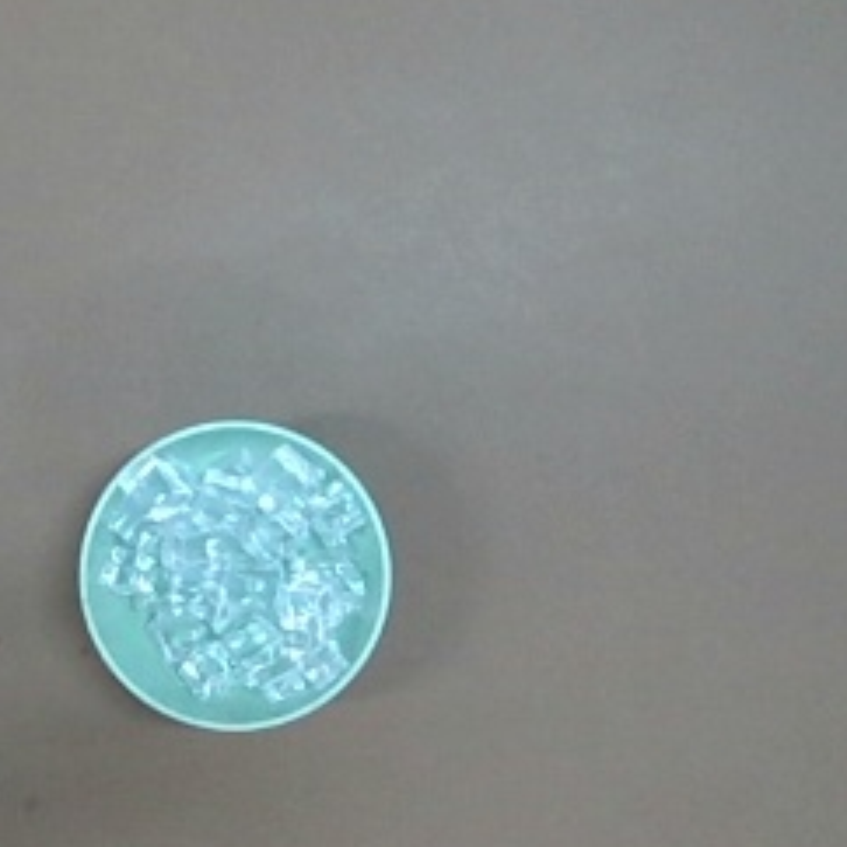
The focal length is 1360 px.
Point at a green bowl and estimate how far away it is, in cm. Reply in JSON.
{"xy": [134, 656], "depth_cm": 59.8}
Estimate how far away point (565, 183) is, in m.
0.631
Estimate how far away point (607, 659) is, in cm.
63.8
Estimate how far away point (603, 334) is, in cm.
63.4
